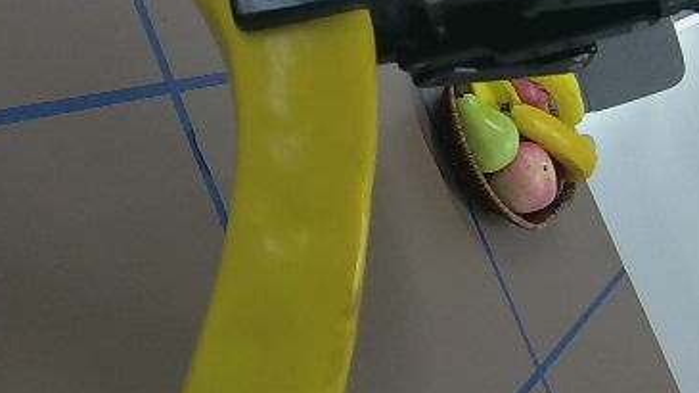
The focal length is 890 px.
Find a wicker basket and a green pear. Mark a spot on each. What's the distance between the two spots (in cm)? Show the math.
Wicker basket: at (449, 123), depth ≈ 100.9 cm
Green pear: at (491, 133), depth ≈ 98.3 cm
Difference in the image plane ≈ 4.4 cm
Depth difference = 100.9 - 98.3 = 2.6 cm
Straight-line distance = sqrt(difference in the image plane^2 + depth difference^2) = sqrt(4.4^2 + 2.6^2) = 5.1 cm
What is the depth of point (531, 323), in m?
1.02
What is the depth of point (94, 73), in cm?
64.1
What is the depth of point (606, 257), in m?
1.30
